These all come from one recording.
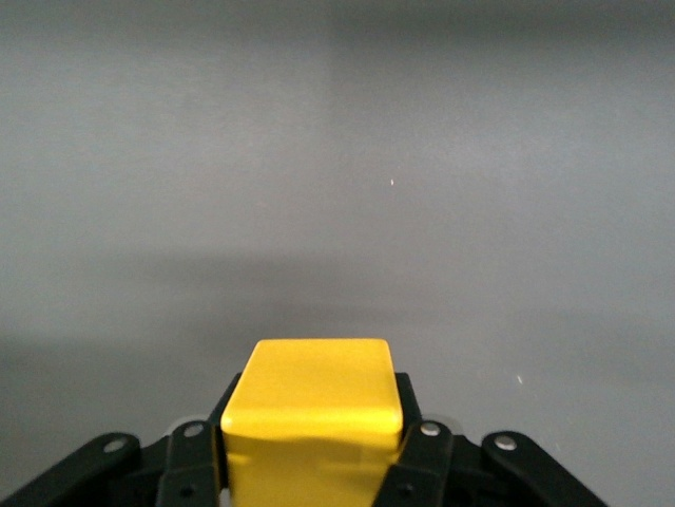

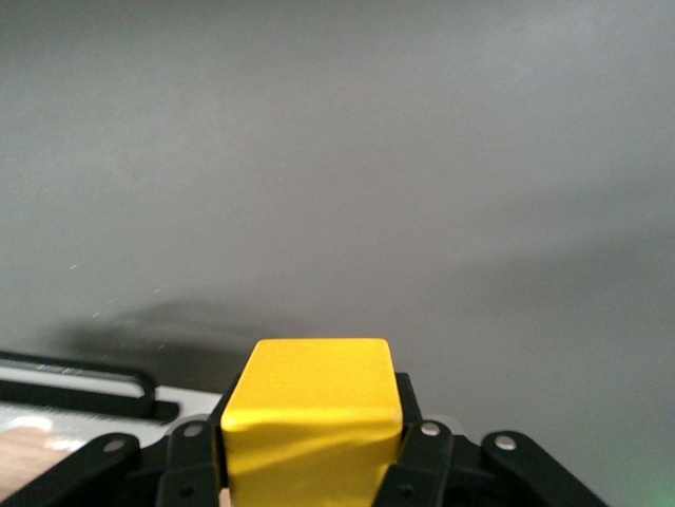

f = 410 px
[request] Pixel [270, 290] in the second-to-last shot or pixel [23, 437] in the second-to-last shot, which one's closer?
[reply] Pixel [270, 290] in the second-to-last shot
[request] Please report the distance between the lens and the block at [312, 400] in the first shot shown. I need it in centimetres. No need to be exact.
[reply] ~11 cm
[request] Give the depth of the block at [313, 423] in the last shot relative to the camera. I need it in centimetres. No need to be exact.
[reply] ~11 cm
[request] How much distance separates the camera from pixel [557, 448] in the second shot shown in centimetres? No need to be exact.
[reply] ~50 cm
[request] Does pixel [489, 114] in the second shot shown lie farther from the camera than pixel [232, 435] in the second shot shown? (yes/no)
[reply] Yes
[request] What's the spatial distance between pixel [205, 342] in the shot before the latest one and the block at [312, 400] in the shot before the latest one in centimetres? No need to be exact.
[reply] ~36 cm
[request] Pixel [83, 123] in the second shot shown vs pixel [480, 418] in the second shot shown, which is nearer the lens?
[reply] Pixel [83, 123] in the second shot shown
